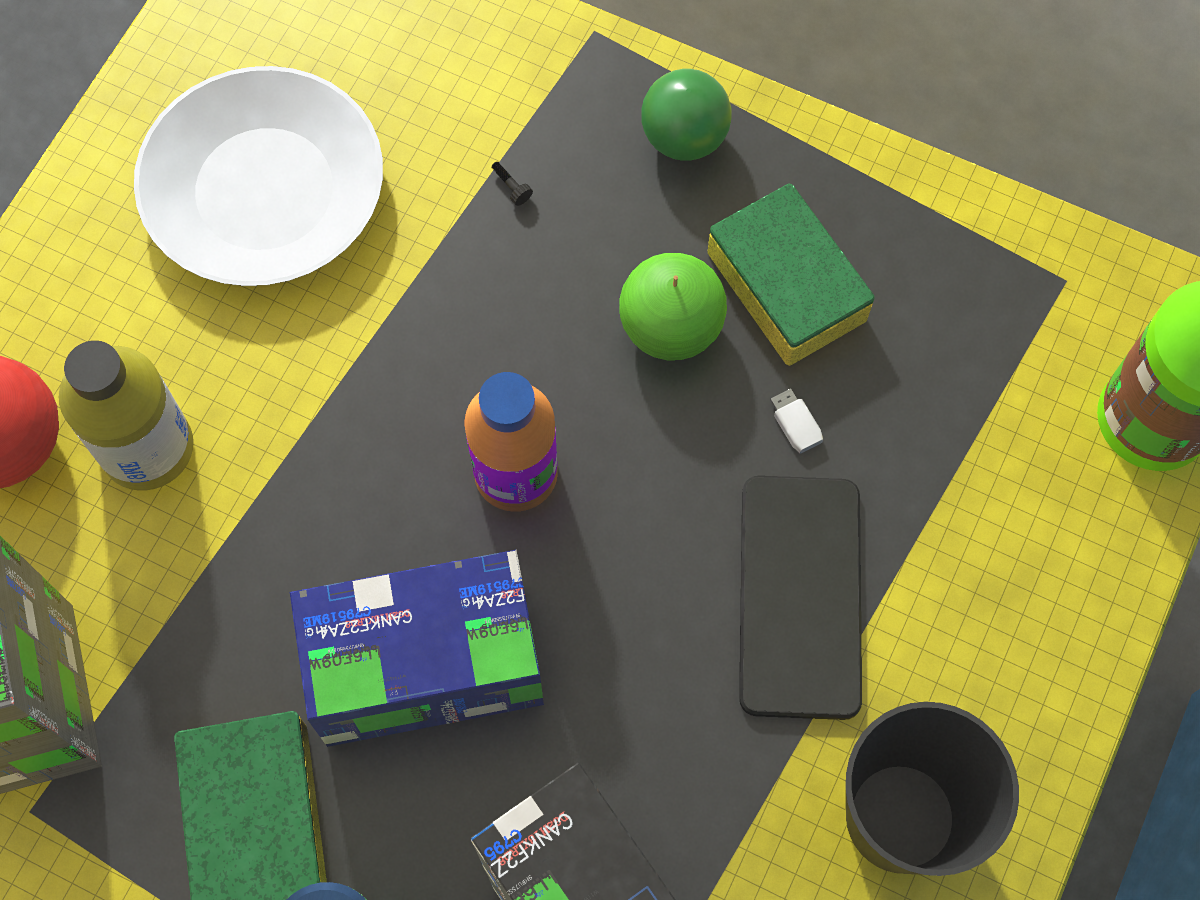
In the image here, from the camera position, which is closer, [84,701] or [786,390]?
[84,701]

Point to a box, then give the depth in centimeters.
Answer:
(416, 648), 95.1 centimeters

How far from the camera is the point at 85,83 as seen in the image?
2.078 meters

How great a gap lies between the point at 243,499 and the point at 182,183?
0.703 ft

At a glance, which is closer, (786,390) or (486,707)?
(486,707)

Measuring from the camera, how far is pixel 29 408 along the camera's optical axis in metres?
1.015

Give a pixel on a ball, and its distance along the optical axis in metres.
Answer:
(686, 114), 1.090 metres

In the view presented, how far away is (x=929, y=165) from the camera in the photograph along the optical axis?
113.9 centimetres

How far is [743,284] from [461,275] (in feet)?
0.578

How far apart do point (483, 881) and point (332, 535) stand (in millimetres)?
221

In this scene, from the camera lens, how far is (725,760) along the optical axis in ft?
3.299

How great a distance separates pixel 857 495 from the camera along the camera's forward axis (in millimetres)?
1052

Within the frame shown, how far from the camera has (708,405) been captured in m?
1.081

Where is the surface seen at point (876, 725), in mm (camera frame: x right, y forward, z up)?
(142, 913, -141)

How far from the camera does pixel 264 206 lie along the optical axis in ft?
3.684

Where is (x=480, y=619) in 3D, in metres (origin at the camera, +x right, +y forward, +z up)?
(-0.064, 0.957, -0.091)

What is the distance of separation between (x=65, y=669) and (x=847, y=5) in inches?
30.95

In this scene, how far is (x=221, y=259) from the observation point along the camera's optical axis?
3.611 ft
